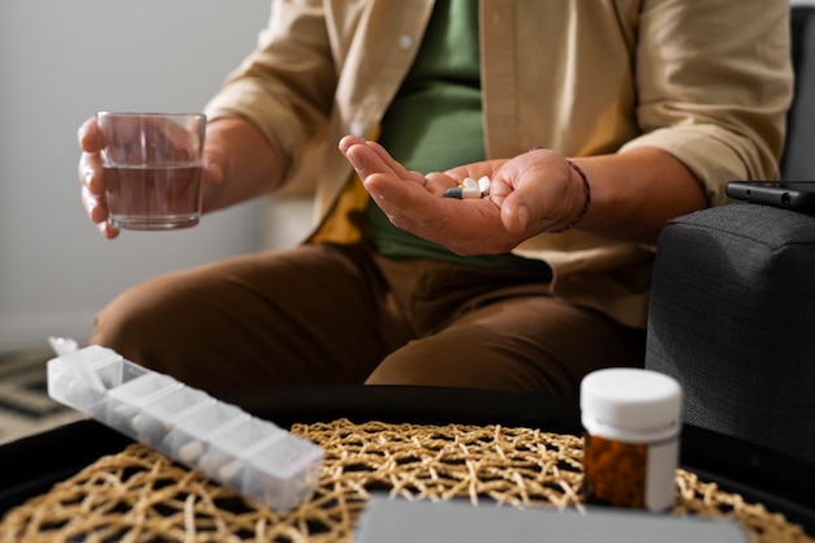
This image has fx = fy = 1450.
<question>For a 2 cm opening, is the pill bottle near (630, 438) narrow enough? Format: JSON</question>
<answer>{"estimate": false}</answer>
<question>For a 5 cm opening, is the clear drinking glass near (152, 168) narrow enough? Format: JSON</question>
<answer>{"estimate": false}</answer>
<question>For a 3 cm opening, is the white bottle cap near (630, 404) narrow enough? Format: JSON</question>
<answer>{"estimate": false}</answer>
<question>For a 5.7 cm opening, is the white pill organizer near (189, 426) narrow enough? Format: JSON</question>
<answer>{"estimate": true}</answer>
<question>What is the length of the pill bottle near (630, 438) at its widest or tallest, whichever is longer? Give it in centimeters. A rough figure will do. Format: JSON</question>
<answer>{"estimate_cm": 7}</answer>
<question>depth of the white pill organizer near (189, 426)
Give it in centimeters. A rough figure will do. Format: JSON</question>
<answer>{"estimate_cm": 75}</answer>
